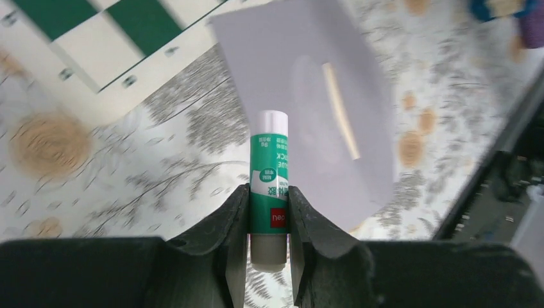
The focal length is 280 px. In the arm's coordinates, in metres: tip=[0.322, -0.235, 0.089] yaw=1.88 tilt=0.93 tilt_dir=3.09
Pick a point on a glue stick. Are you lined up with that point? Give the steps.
Glue stick: at (269, 185)
Spot straight below the gripper: (269, 191)
Error right in the picture ~ -0.008 m
Error up in the picture ~ 0.006 m
Picture right, in the arm's axes = (cos(yaw), sin(yaw)) = (cos(1.88), sin(1.88)) = (-0.304, 0.953)
Picture up, in the arm's axes = (-sin(yaw), cos(yaw)) = (-0.953, -0.304)
Move = error right * picture right + error up * picture up = -0.008 * (-0.304, 0.953) + 0.006 * (-0.953, -0.304) = (-0.003, -0.009) m
New position = tip + move = (0.322, -0.235) + (-0.003, -0.009) = (0.319, -0.244) m
Length of the move = sqrt((-0.003)**2 + (-0.009)**2) = 0.009 m
Lined up (within 0.02 m)? 0.009 < 0.02, so yes
